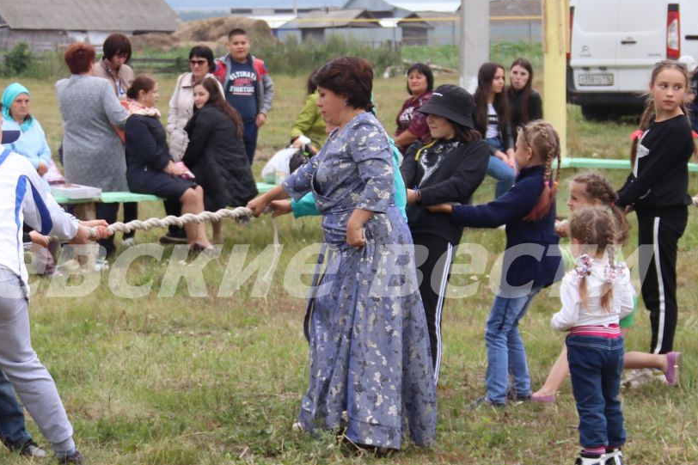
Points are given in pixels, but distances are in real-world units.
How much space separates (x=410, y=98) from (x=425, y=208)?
17.1 feet

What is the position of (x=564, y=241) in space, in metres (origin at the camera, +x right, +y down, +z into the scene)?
(1.72, 0.08, 12.78)

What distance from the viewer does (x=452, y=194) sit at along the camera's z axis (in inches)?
320

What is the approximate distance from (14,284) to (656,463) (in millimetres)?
3084

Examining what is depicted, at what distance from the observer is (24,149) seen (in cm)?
1239

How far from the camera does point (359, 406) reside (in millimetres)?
7370

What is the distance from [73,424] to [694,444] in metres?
3.08

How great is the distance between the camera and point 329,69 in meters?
7.40

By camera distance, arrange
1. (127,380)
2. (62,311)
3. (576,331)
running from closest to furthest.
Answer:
(576,331) → (127,380) → (62,311)

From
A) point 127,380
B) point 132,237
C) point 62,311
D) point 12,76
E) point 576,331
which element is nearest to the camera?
point 576,331

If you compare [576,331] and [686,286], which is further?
[686,286]

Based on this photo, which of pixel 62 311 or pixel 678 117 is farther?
pixel 62 311

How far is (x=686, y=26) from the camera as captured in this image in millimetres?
22642

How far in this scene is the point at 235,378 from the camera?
8.87 metres

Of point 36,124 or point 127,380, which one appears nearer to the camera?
point 127,380

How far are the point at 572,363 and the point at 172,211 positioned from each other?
681 cm

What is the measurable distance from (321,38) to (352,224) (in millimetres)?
73358

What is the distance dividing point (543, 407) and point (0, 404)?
2.96 metres

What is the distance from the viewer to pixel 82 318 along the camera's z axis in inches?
422

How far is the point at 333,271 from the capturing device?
7547 mm

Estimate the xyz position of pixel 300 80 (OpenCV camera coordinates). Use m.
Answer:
(-1.40, -4.32, 44.45)

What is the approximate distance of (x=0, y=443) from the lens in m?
7.57

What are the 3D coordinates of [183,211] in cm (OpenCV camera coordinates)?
(-140, -18, 1315)
